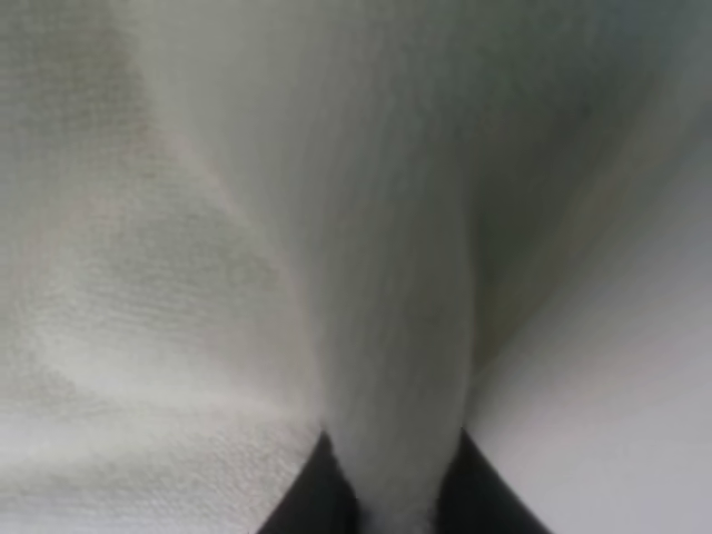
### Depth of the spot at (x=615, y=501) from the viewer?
13.3 cm.

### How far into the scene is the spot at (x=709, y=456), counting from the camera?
12.8 cm.

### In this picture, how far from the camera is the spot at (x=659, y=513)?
13.5 cm.

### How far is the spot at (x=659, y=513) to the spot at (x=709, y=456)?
1.6 cm.

